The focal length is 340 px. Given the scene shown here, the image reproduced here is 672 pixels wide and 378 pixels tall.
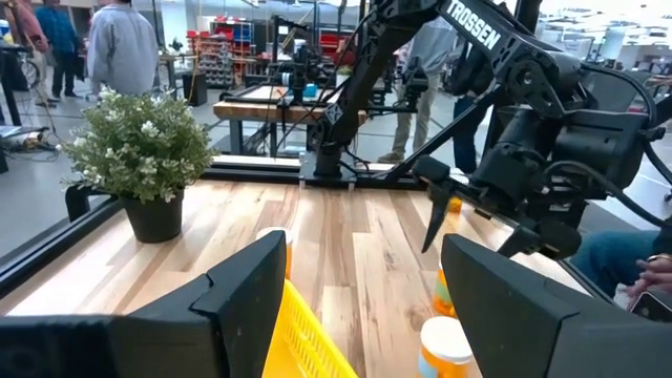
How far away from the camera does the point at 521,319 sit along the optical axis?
6.9cm

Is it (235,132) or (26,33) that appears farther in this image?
(26,33)

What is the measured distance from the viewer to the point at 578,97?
0.362 metres

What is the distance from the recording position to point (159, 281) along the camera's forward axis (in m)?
0.416

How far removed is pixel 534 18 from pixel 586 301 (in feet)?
2.403

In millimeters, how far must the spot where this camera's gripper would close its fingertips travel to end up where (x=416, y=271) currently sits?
386

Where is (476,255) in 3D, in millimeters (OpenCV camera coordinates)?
(36, 17, 88)

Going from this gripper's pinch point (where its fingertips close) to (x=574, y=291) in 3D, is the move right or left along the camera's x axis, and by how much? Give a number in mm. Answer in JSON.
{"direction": "right", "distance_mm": 38}

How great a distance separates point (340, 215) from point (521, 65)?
366mm

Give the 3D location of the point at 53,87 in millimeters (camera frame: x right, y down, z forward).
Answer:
(-3051, -1115, 3597)

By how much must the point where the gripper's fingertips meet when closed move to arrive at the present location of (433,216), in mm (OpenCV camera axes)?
(99, 10, 283)

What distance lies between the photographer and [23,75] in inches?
133.09

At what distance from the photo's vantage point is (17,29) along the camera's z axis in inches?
123.64

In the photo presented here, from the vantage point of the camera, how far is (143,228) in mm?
479

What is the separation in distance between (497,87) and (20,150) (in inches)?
168.57

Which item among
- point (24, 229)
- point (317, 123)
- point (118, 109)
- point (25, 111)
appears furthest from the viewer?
point (25, 111)

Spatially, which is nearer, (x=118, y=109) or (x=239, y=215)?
(x=118, y=109)

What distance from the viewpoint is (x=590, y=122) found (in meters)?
0.337

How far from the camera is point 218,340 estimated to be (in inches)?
2.37

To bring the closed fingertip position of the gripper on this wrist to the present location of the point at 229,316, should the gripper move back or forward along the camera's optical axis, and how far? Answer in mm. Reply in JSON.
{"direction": "back", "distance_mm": 46}

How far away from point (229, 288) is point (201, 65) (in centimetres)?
457.7

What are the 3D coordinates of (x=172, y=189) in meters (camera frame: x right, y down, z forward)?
(-0.212, -0.003, 0.434)

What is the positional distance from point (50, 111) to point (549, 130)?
463.5cm

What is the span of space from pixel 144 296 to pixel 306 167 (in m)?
0.447

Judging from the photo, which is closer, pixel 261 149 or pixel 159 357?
pixel 159 357

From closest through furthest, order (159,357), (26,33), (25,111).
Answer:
(159,357) < (26,33) < (25,111)

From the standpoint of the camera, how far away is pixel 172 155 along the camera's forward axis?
0.432 metres
